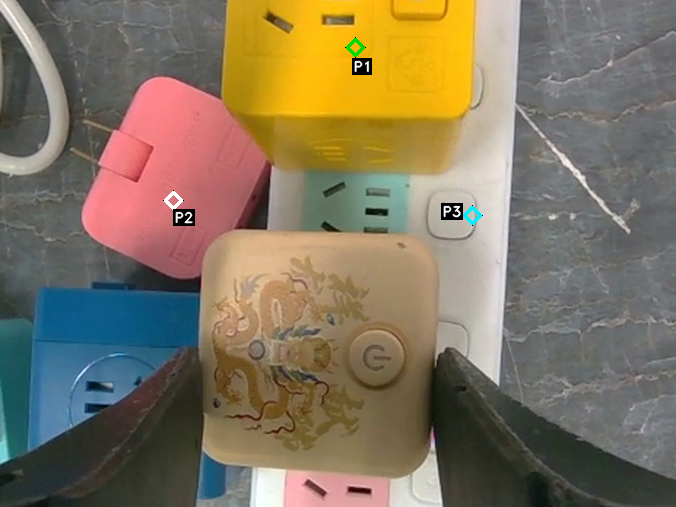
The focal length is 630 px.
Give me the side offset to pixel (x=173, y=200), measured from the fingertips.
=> About 5.3 cm left.
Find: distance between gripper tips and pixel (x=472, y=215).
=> 8.2 cm, roughly.
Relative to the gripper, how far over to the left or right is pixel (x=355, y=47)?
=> Close to 0.8 cm right.
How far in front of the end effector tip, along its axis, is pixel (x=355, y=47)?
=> Around 5.5 cm forward.
